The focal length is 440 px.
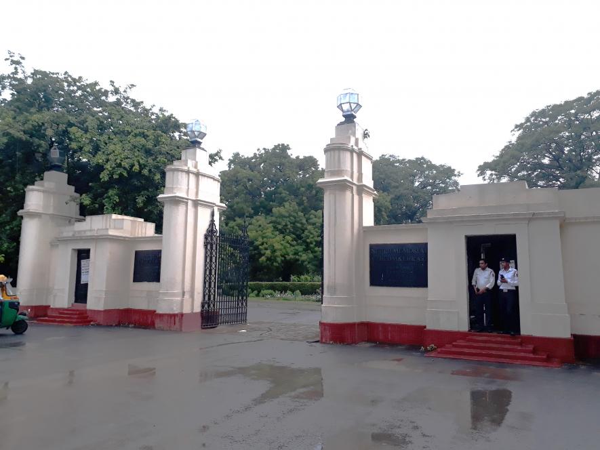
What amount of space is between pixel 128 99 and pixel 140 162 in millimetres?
5225

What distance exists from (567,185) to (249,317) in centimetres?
2089

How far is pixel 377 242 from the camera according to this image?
11359 millimetres

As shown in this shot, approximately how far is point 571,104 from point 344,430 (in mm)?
29262

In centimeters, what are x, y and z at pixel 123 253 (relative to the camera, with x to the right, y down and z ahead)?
(-611, 98, 1516)

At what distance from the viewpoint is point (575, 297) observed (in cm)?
918

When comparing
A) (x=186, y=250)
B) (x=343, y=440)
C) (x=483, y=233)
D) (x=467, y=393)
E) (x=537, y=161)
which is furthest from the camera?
(x=537, y=161)

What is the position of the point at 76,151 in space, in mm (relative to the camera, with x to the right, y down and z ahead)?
(-9418, -3106, 18453)

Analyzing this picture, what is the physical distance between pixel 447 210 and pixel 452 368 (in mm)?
3651

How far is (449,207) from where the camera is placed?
10.3 m

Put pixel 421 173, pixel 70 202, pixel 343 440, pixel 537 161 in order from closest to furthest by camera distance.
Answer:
pixel 343 440, pixel 70 202, pixel 537 161, pixel 421 173

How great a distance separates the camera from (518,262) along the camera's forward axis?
930cm

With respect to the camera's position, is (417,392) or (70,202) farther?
(70,202)

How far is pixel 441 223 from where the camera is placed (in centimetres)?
1019

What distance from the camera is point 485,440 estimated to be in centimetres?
454

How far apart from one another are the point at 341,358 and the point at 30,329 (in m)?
10.8

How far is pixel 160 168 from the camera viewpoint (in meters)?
17.6

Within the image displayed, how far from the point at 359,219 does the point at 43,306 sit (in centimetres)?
1314

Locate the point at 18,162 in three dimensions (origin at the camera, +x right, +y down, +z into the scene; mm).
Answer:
(-11639, -2566, 18078)

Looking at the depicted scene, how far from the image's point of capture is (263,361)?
8.62 m

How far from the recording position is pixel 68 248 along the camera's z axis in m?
16.1

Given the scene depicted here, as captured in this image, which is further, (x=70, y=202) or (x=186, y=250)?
(x=70, y=202)

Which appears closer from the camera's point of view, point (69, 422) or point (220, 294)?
point (69, 422)
